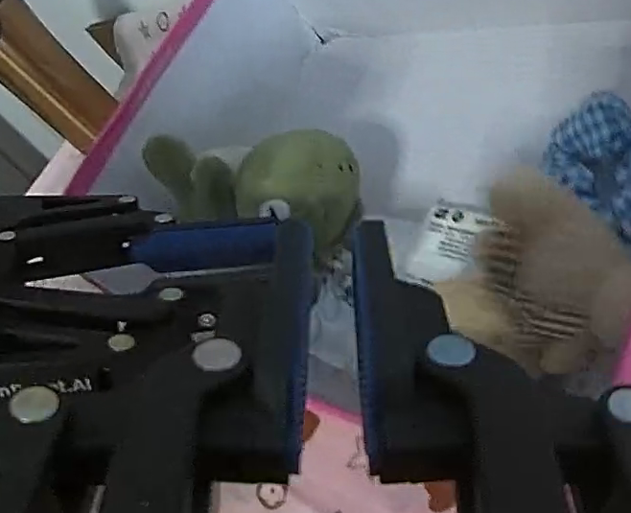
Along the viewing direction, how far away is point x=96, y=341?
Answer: 15.3 centimetres
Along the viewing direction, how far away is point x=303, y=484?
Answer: 26.2 centimetres
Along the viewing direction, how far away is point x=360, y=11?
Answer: 36.4 centimetres
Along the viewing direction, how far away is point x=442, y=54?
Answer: 33.8 centimetres
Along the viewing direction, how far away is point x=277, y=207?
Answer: 26.6 centimetres
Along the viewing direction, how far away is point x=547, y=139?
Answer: 26.9 centimetres
